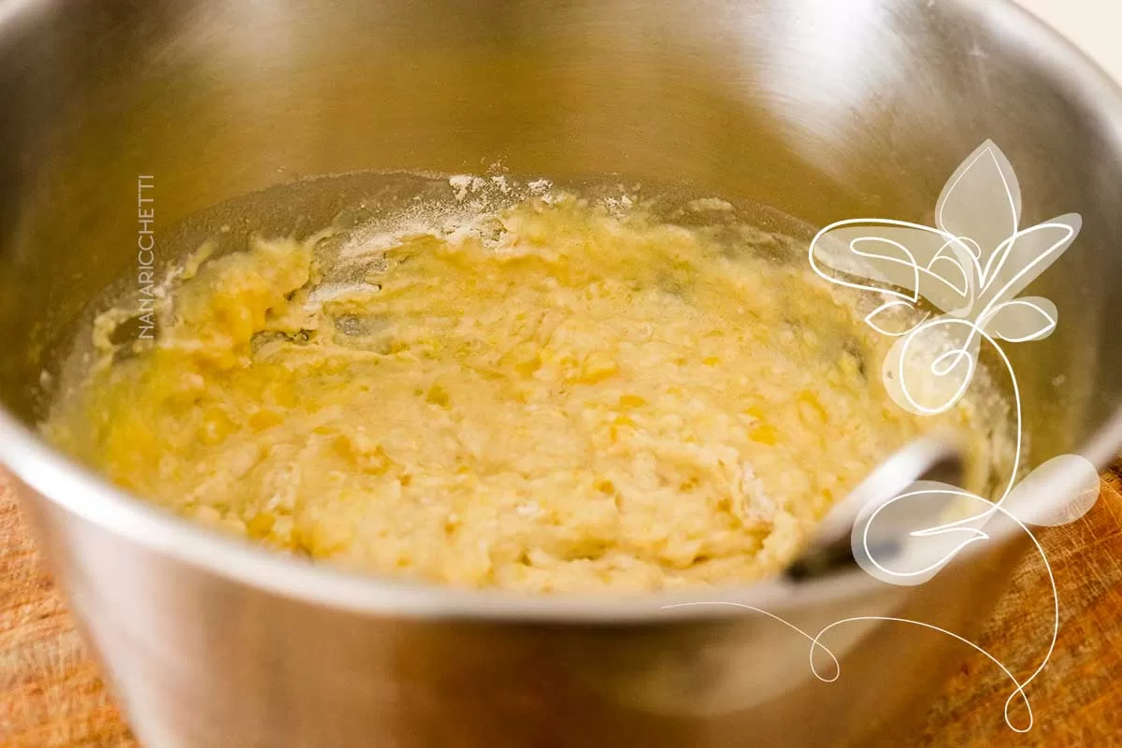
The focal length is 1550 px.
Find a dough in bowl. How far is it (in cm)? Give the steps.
Location: (509, 403)
Opposite edges: (57, 403), (986, 409)
Size in the image = √((986 - 57)² + (409 - 403)²) = 929 px
True size ≈ 17.5 cm
Distance from the camera = focal length · true size / size in the image = 1550 · 17.5 / 929 = 29.2 cm
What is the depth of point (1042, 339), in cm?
25.9
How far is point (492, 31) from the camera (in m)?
0.292
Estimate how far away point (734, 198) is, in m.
0.309
